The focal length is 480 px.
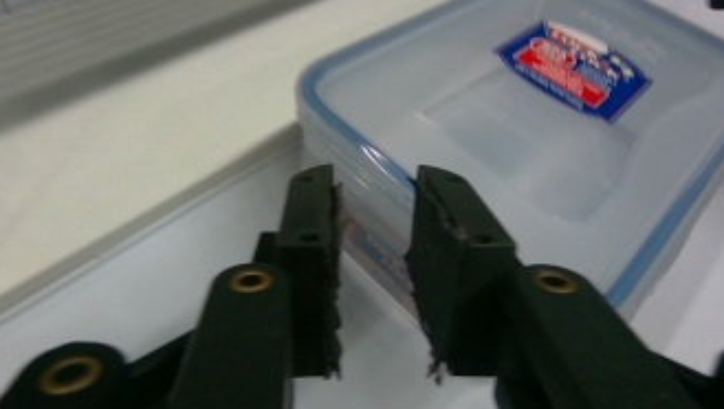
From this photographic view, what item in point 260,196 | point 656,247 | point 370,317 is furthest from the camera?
point 260,196

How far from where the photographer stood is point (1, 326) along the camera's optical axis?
15.7 cm

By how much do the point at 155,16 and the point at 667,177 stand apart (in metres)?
0.254

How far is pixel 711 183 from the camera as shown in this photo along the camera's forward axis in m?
0.166

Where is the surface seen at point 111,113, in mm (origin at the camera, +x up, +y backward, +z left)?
(41, -208, 114)

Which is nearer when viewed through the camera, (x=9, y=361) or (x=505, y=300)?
(x=505, y=300)

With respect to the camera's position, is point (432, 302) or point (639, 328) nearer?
point (432, 302)

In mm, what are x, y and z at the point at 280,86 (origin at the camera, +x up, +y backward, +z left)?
(60, -239, 41)

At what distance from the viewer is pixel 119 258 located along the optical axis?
18.0 cm

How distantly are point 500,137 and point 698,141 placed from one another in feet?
0.250

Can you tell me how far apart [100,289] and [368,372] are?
10.3 cm

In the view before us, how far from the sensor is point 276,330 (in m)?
0.062

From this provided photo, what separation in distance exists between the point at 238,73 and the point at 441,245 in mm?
186

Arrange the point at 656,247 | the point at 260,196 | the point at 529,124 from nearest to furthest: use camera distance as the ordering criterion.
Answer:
the point at 656,247 < the point at 529,124 < the point at 260,196

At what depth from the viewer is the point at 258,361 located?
0.057 metres

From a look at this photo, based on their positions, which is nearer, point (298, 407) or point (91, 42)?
point (298, 407)

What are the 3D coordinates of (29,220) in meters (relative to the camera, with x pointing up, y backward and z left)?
(-0.006, -0.170, 0.124)

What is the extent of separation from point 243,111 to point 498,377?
178 millimetres

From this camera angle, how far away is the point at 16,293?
0.518 feet

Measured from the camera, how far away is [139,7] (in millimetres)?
258

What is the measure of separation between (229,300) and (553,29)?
19.1cm

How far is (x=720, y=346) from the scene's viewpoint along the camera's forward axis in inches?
8.11

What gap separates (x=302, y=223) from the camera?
8.5 cm
